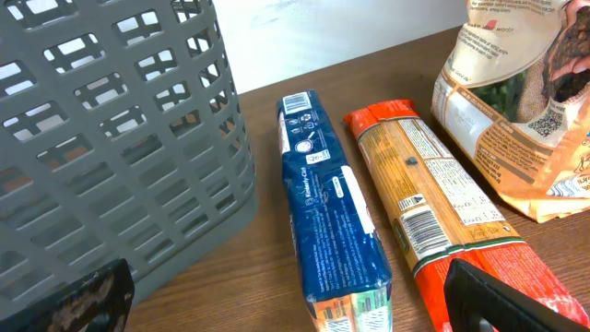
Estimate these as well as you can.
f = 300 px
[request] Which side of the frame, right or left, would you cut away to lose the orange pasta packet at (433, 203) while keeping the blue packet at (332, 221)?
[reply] right
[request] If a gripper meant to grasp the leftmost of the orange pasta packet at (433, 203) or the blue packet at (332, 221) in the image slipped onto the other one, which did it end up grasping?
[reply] the orange pasta packet
